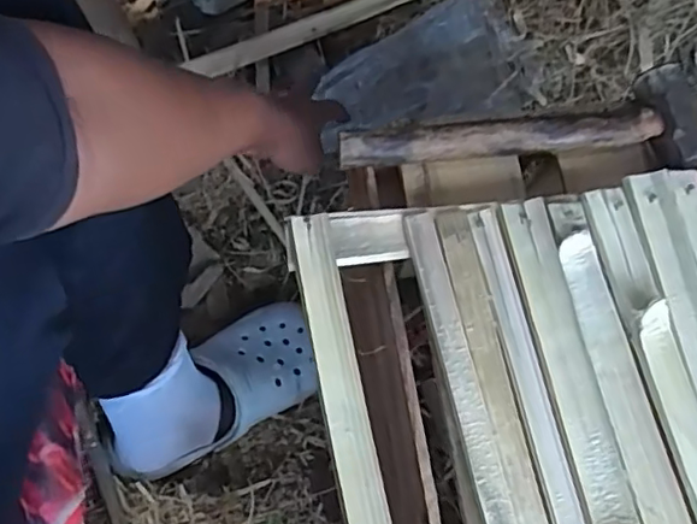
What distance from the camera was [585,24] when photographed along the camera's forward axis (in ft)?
2.95

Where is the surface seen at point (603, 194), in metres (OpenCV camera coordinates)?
(0.177, -0.046, 0.472)

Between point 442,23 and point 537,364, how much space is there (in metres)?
0.44

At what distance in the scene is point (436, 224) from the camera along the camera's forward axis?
0.46m

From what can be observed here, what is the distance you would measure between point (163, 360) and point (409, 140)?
0.961 ft

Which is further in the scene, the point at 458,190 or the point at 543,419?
the point at 458,190

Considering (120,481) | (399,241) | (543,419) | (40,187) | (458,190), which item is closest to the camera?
(40,187)

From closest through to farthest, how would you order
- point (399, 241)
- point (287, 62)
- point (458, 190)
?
point (399, 241)
point (458, 190)
point (287, 62)

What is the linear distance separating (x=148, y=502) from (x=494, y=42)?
0.68 meters

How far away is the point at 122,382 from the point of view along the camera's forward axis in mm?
595

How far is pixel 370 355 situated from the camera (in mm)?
479

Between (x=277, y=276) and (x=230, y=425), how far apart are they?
0.660 ft

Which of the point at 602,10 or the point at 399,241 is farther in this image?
the point at 602,10

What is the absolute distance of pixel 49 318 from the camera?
16.62 inches

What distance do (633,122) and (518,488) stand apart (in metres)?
0.28

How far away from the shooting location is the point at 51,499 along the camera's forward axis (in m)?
0.48

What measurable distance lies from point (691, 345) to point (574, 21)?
1.937 ft

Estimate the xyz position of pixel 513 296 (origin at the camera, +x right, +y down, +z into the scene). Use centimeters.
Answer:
(10.8, 2.3, 44.4)

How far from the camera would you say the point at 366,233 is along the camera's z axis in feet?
1.50

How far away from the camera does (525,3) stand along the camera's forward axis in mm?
909

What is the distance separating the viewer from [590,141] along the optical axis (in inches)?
19.68

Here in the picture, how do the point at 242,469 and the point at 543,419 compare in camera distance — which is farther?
the point at 242,469

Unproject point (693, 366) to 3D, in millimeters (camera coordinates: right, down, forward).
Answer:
(225, 68, 436)
